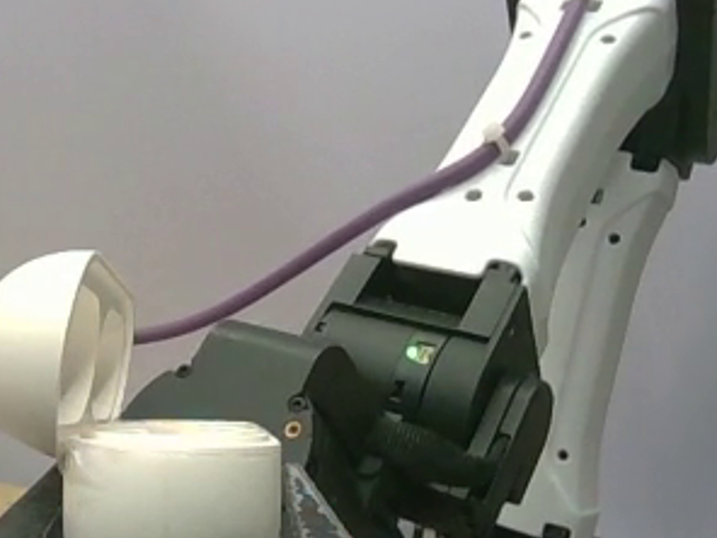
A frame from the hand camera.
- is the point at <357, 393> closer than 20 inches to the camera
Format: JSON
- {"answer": true}
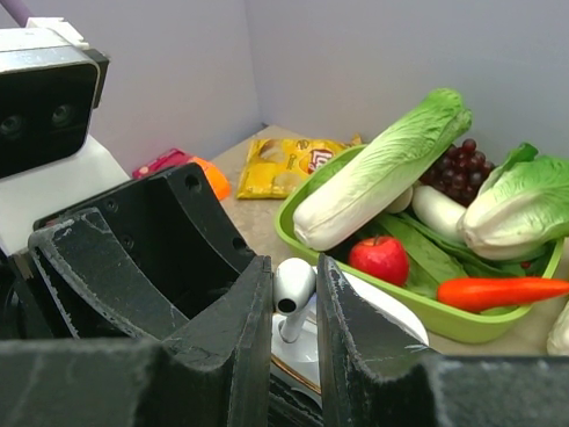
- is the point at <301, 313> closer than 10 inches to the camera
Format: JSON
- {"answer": true}
